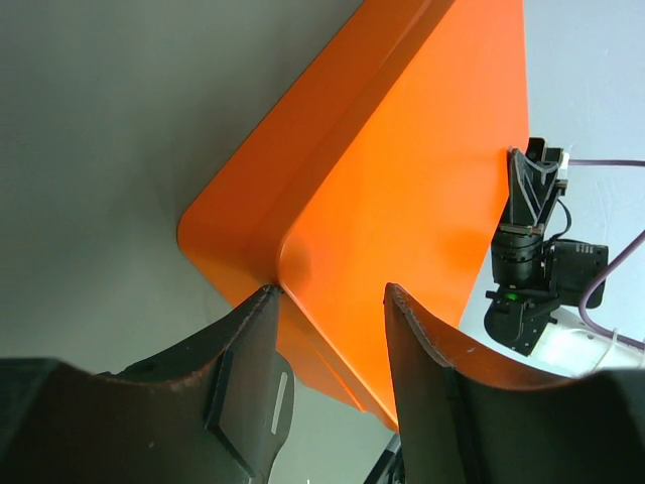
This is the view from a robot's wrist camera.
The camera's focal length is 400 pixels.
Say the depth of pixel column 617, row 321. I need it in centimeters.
That's 70.6 cm.
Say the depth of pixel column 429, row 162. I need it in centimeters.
That's 22.3 cm.
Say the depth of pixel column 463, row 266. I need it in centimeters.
That's 30.1 cm.
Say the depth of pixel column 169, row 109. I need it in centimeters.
That's 16.0 cm.
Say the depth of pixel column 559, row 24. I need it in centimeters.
That's 65.2 cm.
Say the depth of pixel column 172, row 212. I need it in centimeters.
That's 17.1 cm.
